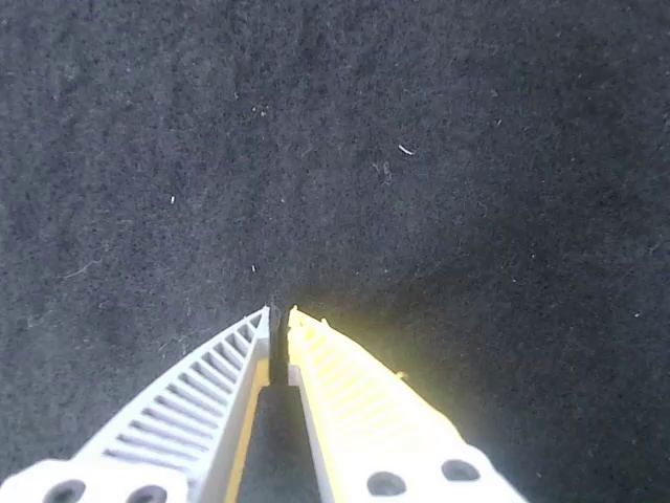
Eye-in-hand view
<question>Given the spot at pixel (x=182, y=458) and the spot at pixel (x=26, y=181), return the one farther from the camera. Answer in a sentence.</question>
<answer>Between the spot at pixel (x=182, y=458) and the spot at pixel (x=26, y=181), the greater distance from the camera belongs to the spot at pixel (x=26, y=181).</answer>
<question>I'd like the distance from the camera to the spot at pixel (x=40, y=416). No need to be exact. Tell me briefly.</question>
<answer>The depth of the spot at pixel (x=40, y=416) is 13 cm.</answer>
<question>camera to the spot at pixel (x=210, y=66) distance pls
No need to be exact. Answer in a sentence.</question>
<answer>Looking through the camera, the spot at pixel (x=210, y=66) is about 14 cm away.</answer>
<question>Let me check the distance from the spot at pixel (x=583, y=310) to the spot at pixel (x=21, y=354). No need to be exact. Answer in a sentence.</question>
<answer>Measured in 3D, the distance from the spot at pixel (x=583, y=310) to the spot at pixel (x=21, y=354) is 16 cm.</answer>
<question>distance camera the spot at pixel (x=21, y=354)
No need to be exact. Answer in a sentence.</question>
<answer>Along the camera's viewing axis, the spot at pixel (x=21, y=354) is 13 cm out.</answer>
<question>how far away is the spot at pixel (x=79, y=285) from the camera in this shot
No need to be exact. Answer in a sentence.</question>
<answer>The camera is separated from the spot at pixel (x=79, y=285) by 14 cm.</answer>
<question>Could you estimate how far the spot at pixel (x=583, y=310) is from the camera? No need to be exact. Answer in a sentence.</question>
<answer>The range from the camera to the spot at pixel (x=583, y=310) is 13 cm.</answer>
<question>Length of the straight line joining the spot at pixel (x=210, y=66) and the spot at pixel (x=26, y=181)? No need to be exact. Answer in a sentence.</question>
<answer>The segment joining the spot at pixel (x=210, y=66) and the spot at pixel (x=26, y=181) has a length of 6 cm.</answer>
